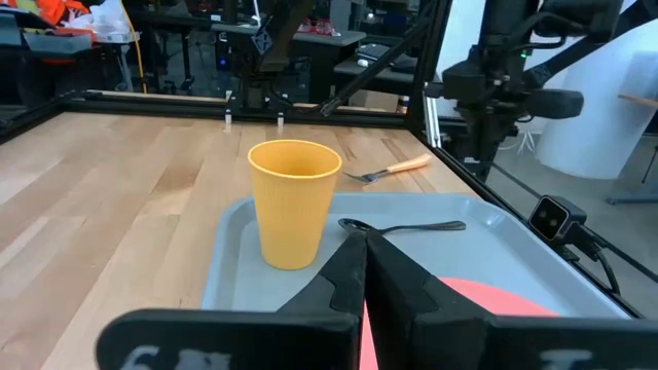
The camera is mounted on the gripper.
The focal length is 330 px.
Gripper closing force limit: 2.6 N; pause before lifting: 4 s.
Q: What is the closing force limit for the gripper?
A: 2.6 N
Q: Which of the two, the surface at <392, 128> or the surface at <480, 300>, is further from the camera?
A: The surface at <392, 128>
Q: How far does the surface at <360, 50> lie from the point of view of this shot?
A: 1233 millimetres
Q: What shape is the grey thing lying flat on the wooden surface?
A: Rectangular with rounded corners
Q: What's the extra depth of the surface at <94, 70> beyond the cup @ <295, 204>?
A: 1689 millimetres
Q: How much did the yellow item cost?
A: I can't tell its price from the photo.
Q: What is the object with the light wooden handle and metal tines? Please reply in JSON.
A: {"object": "fork"}
